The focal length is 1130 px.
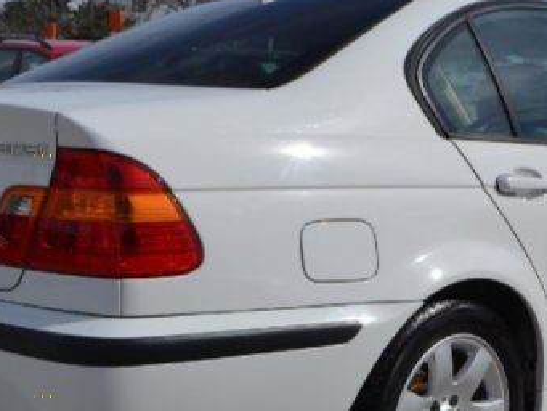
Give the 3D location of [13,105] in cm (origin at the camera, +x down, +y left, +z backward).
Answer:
(-24, 63, -284)

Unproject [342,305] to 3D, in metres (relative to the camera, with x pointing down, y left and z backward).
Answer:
(0.25, -0.18, -2.86)

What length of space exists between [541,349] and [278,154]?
1.17 m

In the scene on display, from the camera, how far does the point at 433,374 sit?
3.12m

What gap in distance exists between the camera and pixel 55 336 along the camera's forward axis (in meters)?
2.63

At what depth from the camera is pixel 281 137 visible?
285 centimetres

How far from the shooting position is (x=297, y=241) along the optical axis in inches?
110

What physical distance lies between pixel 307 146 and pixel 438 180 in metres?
0.44

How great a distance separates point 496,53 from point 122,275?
1.53 metres

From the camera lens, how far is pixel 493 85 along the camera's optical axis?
3469mm

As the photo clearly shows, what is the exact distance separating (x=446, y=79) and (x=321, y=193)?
701 millimetres

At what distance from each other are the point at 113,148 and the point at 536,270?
139 cm

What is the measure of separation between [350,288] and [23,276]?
31.8 inches

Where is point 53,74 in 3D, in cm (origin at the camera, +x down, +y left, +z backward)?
(-41, 69, -369)

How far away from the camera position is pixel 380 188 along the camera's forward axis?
9.75 feet

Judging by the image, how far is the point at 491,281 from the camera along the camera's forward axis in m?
3.23

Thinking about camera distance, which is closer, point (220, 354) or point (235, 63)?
point (220, 354)

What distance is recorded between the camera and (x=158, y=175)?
2.67 meters

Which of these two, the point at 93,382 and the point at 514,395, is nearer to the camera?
the point at 93,382

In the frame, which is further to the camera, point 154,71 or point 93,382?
point 154,71

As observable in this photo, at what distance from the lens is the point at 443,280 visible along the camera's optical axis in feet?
9.98
